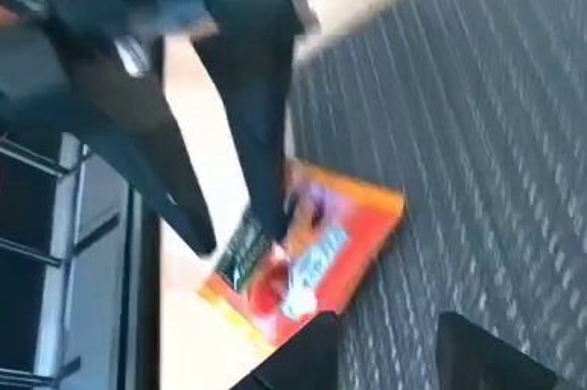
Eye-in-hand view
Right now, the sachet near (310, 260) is 6.6 cm from the gripper tips.
